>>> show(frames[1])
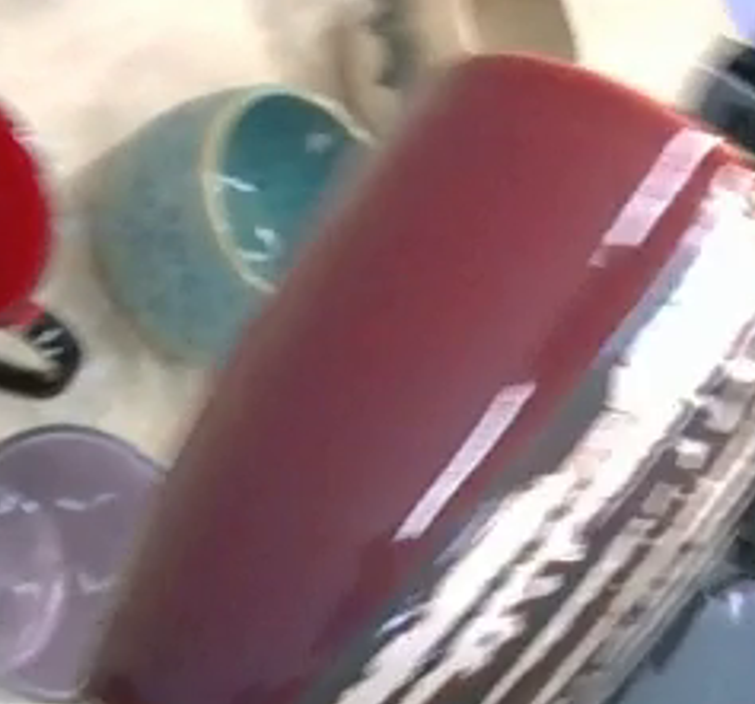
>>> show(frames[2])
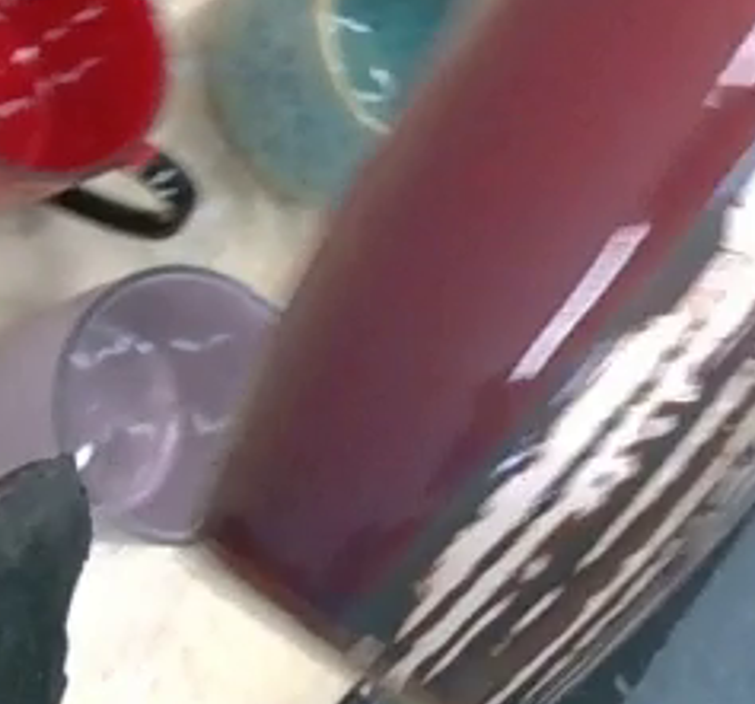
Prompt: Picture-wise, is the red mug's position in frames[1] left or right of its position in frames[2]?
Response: left

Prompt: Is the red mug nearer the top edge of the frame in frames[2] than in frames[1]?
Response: yes

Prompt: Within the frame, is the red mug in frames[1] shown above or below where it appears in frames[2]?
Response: below

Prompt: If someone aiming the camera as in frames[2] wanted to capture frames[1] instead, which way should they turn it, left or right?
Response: right

